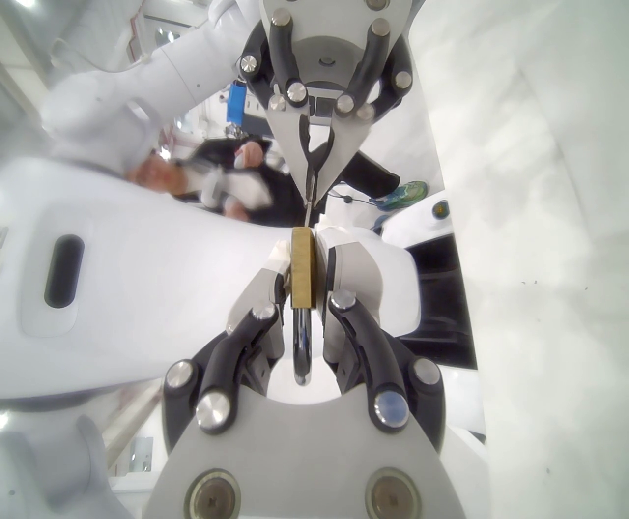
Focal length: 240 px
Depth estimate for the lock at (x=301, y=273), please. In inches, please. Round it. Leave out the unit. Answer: 4
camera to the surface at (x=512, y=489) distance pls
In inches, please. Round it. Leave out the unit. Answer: 7
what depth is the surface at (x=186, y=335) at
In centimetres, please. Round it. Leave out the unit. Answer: 27
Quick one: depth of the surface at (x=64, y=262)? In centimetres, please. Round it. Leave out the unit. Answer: 21
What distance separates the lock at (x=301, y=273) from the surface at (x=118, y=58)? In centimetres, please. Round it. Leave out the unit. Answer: 532
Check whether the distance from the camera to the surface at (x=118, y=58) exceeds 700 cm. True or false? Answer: false
